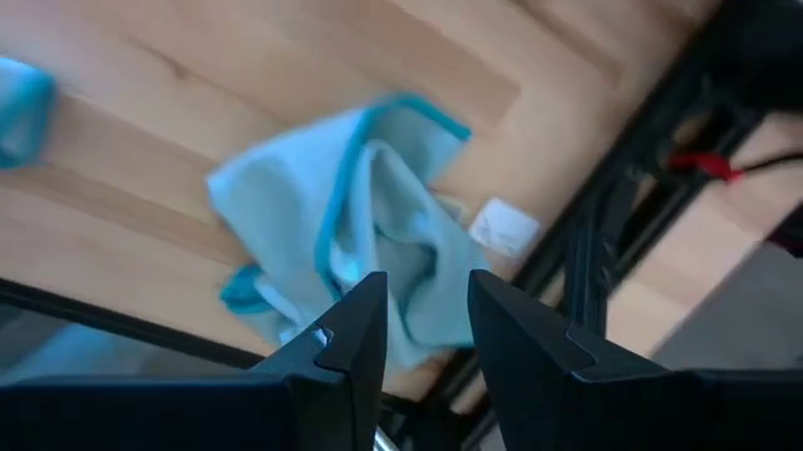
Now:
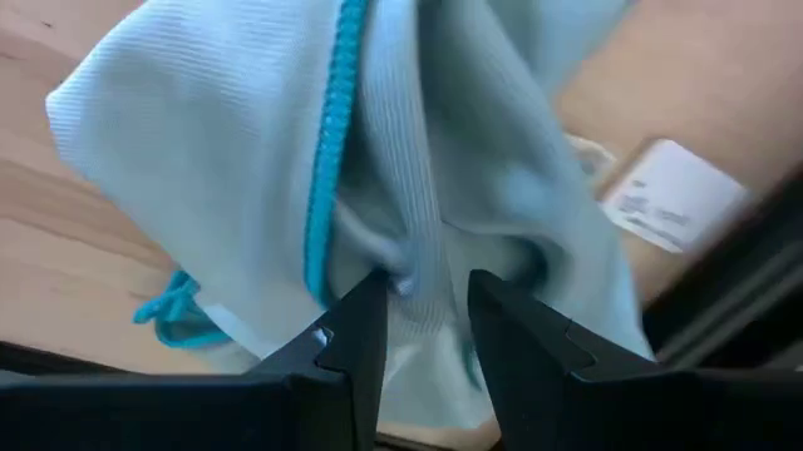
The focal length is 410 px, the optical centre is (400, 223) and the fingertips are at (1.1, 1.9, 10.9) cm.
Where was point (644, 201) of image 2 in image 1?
[488, 229]
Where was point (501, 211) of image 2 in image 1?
[409, 230]
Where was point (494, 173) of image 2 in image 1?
[406, 213]
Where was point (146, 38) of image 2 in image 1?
[262, 160]
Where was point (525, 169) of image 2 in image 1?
[420, 214]
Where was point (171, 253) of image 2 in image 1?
[254, 255]
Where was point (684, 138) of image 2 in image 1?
[503, 196]
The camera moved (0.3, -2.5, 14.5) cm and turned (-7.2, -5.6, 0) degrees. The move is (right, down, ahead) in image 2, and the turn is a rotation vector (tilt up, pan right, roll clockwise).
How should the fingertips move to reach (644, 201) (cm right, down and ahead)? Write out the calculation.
Same point in image 1: (488, 229)
Lens distortion: small
Without the rotation = (488, 229) rotated by (7.2, 5.6, 0) degrees = (532, 177)
Parallax in x = 532 - 644 = -112 px
Pixels from centre = 532 - 400 = 132 px
Depth = (focal length * move right - pixels from centre * move ahead) / parallax = (410 * 0.3 - 132 * 14.5) / (-112) = (123 - 1914) / (-112) = -1791 / (-112) = 16.0 cm
Right of the camera = (x - centre x) * depth / focal length = (644 - 400) * 16.0 / 410 = 9.5 cm
Down from the camera = (y - centre y) * depth / focal length = (201 - 223) * 16.0 / 410 = -0.9 cm
Offset = (right, down, depth) - fingertips = (9.5, -0.9, 16.0) - (1.1, 1.9, 10.9) = (8.4, -2.8, 5.1) cm
Between the fingers? no
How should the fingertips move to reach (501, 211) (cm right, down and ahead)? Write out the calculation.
Same point in image 1: (409, 230)
Lens distortion: small
Without the rotation = (409, 230) rotated by (7.2, 5.6, 0) degrees = (450, 178)
Parallax in x = 450 - 501 = -51 px
Pixels from centre = 450 - 400 = 50 px
Depth = (focal length * move right - pixels from centre * move ahead) / parallax = (410 * 0.3 - 50 * 14.5) / (-51) = (123 - 725) / (-51) = -602 / (-51) = 11.8 cm
Right of the camera = (x - centre x) * depth / focal length = (501 - 400) * 11.8 / 410 = 2.9 cm
Down from the camera = (y - centre y) * depth / focal length = (211 - 223) * 11.8 / 410 = -0.3 cm
Offset = (right, down, depth) - fingertips = (2.9, -0.3, 11.8) - (1.1, 1.9, 10.9) = (1.8, -2.2, 0.9) cm
Between the fingers? no
